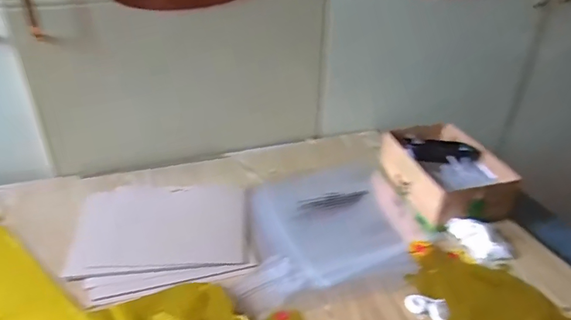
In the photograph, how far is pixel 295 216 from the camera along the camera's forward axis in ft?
2.081

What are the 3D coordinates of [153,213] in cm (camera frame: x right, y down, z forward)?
(-19.4, 7.9, 64.1)

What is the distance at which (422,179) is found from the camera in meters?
0.613

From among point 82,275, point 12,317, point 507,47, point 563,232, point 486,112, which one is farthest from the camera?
point 486,112

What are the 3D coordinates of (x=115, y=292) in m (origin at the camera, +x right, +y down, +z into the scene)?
(-0.202, 0.157, 0.515)

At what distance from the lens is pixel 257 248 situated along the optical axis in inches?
22.51

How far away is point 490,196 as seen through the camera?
613 mm

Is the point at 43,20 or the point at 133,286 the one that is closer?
the point at 133,286

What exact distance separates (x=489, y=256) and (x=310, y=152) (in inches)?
12.96

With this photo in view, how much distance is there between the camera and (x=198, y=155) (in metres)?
0.796

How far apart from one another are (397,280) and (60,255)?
0.428 m

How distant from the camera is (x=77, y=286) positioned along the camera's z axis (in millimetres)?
518

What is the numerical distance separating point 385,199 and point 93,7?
0.525 metres

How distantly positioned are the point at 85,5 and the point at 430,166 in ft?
1.795

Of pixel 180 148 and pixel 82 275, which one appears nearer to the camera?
pixel 82 275

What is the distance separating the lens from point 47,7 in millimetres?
577

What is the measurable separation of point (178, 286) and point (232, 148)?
346 mm

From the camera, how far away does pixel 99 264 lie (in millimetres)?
559

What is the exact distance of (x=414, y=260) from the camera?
56.6 cm

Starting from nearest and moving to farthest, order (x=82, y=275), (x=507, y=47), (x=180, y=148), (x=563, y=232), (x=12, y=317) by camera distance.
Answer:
(x=12, y=317) → (x=82, y=275) → (x=563, y=232) → (x=180, y=148) → (x=507, y=47)

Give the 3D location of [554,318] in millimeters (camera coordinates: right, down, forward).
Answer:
(303, 179, 487)

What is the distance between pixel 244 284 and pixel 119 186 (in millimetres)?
266
